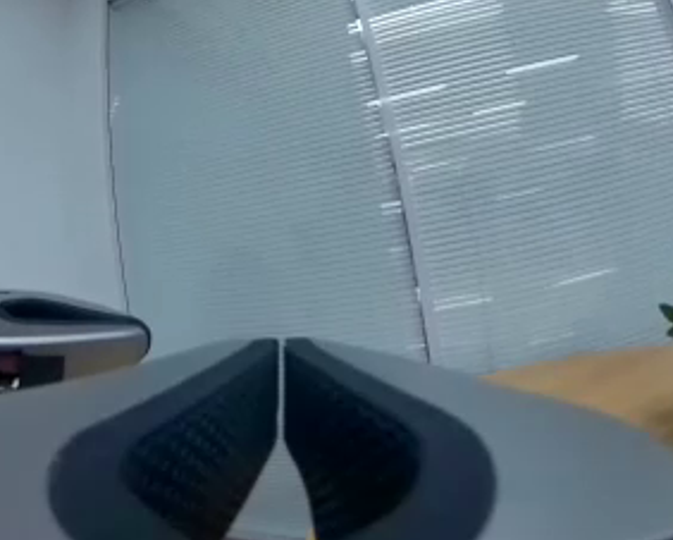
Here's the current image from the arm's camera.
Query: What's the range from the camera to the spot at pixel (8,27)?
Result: 856mm or so.
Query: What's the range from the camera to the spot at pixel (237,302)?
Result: 1208mm or so.
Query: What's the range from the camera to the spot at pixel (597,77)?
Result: 902mm or so.
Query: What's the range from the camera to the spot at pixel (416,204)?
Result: 1062mm or so.
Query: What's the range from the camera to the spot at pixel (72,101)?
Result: 1179mm or so.
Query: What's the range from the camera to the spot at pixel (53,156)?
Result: 1136mm or so.
